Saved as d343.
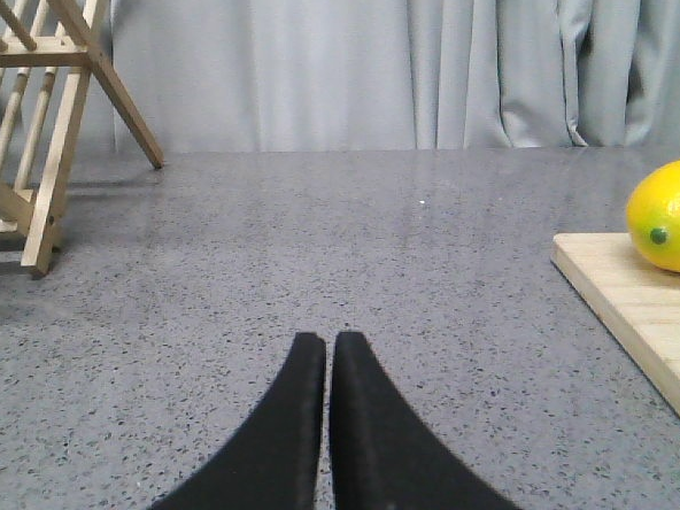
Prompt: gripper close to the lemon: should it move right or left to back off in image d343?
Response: left

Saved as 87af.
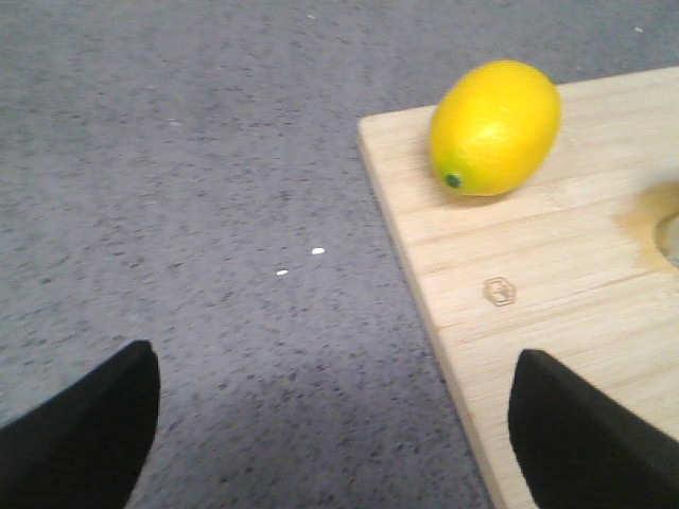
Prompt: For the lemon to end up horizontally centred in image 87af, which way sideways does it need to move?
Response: left

